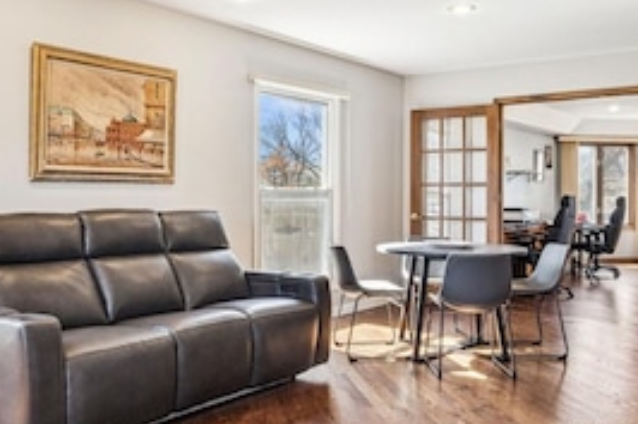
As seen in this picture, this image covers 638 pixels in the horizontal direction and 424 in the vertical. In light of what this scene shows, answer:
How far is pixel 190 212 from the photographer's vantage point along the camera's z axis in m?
4.24

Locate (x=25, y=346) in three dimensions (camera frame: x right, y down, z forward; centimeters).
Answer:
(-114, 52, 256)

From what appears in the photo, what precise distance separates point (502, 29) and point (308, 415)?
318 cm

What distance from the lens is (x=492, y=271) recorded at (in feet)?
13.3

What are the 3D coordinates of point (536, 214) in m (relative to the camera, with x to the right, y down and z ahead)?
(3.15, 0.03, 9.97)

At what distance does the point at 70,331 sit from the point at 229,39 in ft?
8.34

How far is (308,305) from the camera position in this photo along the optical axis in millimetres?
3950

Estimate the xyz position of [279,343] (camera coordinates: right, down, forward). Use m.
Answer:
(-0.23, 0.73, 3.71)

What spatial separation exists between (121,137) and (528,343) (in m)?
3.30

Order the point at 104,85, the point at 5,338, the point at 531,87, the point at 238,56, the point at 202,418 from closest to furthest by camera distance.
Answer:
the point at 5,338 < the point at 202,418 < the point at 104,85 < the point at 238,56 < the point at 531,87

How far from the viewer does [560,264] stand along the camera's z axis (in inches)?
176

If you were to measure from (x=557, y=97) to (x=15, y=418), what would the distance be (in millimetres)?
5119

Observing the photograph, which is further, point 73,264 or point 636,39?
point 636,39

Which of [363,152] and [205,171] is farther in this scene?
[363,152]

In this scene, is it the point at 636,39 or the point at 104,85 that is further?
the point at 636,39

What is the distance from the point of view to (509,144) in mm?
10066

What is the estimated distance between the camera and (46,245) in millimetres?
3406

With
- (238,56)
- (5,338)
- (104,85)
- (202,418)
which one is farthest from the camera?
(238,56)

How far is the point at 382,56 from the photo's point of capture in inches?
233

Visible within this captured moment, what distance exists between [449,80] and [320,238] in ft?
6.84

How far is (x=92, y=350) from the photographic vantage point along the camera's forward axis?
9.15 ft

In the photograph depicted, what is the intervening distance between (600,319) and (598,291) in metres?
2.03

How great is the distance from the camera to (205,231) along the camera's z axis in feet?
13.9
